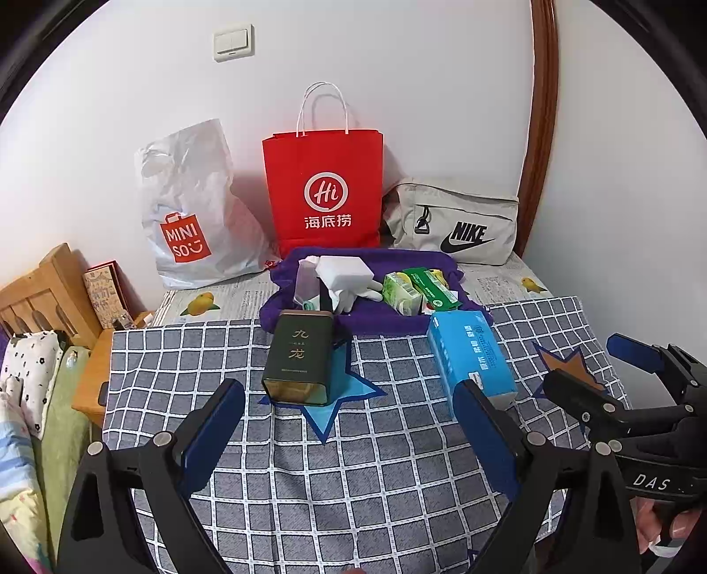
Query: Which sits in front relative to the camera, the surface at <359, 410> or the surface at <241, 137>?
Result: The surface at <359, 410>.
Query: Find the real distance, not the image one, between the surface at <324, 519> and the surface at <241, 98>. Measure in millimeters.
Result: They're about 745 millimetres apart.
Query: what depth is the surface at <181, 413> at
Measure in millimeters.
Result: Its depth is about 316 millimetres.
Query: How far back from the lens is the surface at <241, 98> in millimeters?
Result: 427 millimetres, roughly.
Query: From this vantage point, how far off is the surface at <324, 519> in millimeters?
Result: Somewhere near 228 millimetres.
Query: Who's closer to the camera, the surface at <458, 360> or the surface at <298, 106>?
Result: the surface at <458, 360>
Query: Estimate how far the surface at <359, 410> lies from the surface at <241, 137> in the physical scene. Measure in millimeters.
Result: About 598 millimetres, straight-line.
